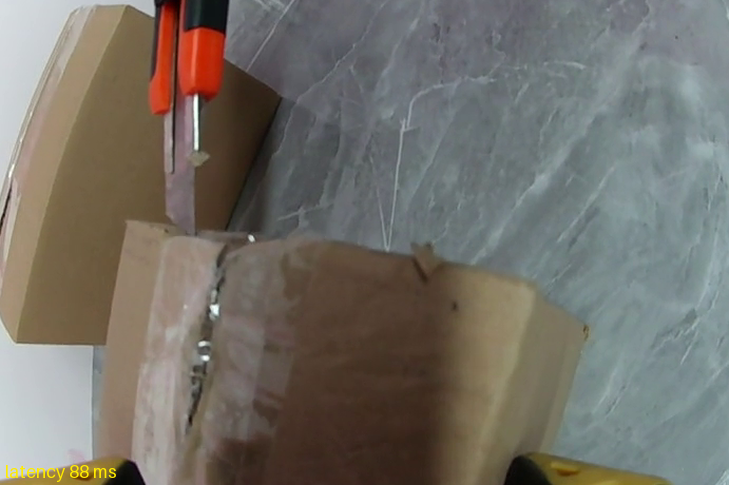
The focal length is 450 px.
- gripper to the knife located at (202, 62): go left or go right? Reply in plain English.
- From the hand's current position, the knife located at (202, 62) is to the left.
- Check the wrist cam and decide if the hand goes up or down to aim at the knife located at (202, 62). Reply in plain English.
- To point straight at the knife located at (202, 62), the robot's hand shifts in its camera picture up.
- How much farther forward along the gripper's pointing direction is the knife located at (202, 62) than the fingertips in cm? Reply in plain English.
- Only counting the approach direction, the knife located at (202, 62) is forward of the fingertip plane by 7.0 cm.
